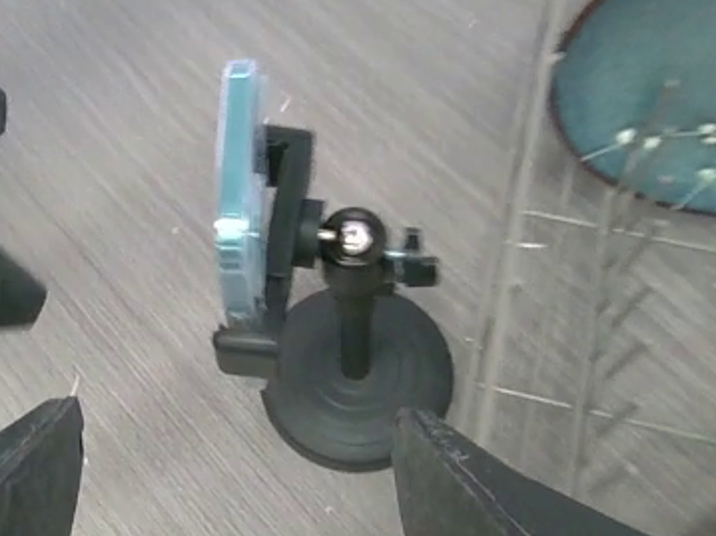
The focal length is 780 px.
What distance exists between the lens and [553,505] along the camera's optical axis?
9.6cm

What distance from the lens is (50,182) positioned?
0.519 meters

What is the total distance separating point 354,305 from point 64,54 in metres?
0.351

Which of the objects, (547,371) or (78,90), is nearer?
(547,371)

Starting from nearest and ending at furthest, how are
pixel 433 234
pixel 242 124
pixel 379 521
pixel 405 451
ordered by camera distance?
1. pixel 405 451
2. pixel 242 124
3. pixel 379 521
4. pixel 433 234

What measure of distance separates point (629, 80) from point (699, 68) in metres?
0.030

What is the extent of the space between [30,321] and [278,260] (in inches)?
4.46

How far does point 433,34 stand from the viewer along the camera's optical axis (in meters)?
0.574

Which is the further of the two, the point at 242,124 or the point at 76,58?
the point at 76,58

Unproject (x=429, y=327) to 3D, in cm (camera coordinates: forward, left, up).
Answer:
(46.9, -4.1, -3.6)

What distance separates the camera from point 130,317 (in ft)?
1.565

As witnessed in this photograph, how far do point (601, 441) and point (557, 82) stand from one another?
0.196m

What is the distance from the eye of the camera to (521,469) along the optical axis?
44.2 cm

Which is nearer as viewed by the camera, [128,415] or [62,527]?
[62,527]

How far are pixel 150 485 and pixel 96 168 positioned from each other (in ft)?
0.732

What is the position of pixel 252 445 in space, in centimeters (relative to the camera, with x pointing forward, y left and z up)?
(44.4, 6.1, -10.3)

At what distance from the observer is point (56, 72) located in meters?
0.560

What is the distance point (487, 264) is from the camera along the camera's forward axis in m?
0.497

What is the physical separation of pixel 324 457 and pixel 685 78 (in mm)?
264

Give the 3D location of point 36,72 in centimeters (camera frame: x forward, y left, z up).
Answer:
(56.0, 23.6, 14.5)

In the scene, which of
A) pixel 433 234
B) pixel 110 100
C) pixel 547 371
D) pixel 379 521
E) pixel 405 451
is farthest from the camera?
pixel 110 100

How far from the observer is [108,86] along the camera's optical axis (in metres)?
0.554

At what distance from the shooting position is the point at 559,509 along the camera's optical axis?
94mm
